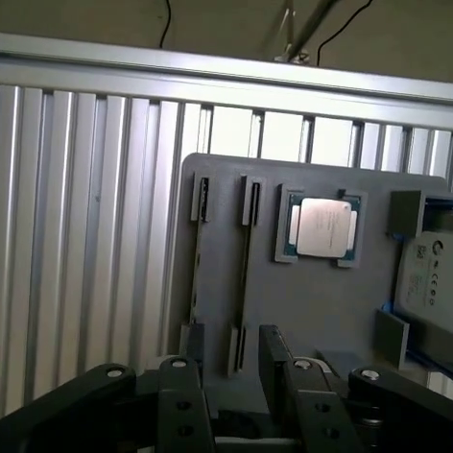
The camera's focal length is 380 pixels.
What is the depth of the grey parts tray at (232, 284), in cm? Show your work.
Physical size ≈ 17.2 cm
Edges: (173, 277), (390, 298)
Size in pixels = √((390 − 173)² + (298 − 277)²) = 218 px
Depth = focal length × physical size ÷ size in pixels = 380 × 17.2 ÷ 218 = 30.0 cm
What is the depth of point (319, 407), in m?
0.08
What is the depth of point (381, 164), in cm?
29.8
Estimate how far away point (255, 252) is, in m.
0.29
